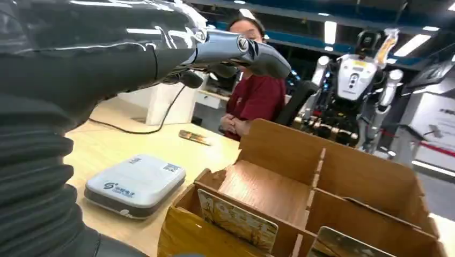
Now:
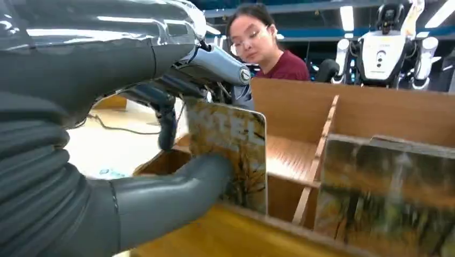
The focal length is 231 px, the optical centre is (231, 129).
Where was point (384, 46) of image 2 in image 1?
[358, 69]
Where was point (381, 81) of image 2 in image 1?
[351, 101]
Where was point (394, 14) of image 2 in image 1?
[371, 41]
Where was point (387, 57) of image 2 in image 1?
[359, 80]
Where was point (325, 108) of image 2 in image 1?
[313, 156]
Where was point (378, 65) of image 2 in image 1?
[350, 86]
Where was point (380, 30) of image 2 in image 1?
[357, 54]
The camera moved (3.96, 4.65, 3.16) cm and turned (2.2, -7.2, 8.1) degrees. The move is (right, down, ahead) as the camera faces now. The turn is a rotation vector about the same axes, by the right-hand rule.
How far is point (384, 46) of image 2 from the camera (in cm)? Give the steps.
Same point in image 1: (358, 69)
Lens distortion: small
With the camera's turn undone = (358, 69) rotated by (-2.2, 7.2, -8.1) degrees = (387, 53)
Shift in y = 53 - 46 = 7 px, too small to triangulate
Depth ≈ 160.1 cm
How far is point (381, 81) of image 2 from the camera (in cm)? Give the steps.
Same point in image 1: (351, 101)
Lens distortion: small
With the camera's turn undone = (351, 101) rotated by (-2.2, 7.2, -8.1) degrees = (385, 88)
Shift in y = 88 - 81 = 7 px, too small to triangulate
Depth ≈ 167.4 cm
